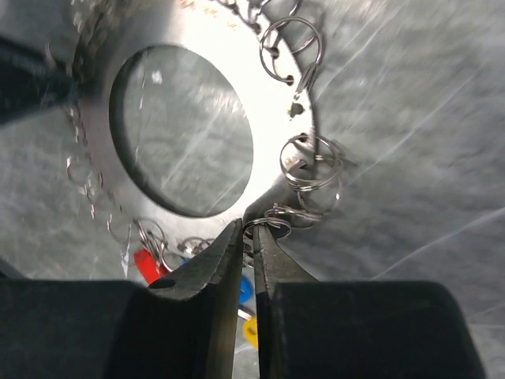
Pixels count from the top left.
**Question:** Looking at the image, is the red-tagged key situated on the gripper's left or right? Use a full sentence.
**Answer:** In the photo, the red-tagged key is found to the left of the gripper.

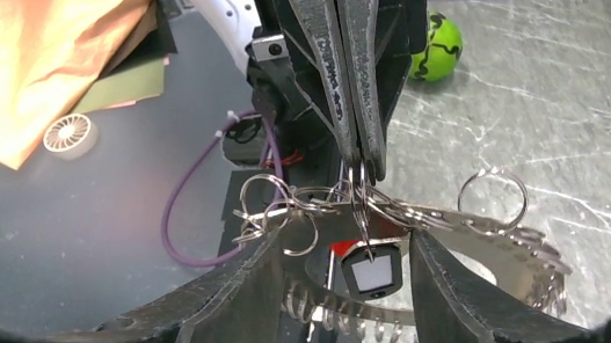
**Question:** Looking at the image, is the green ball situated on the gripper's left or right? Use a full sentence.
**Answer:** In the photo, the green ball is found to the right of the gripper.

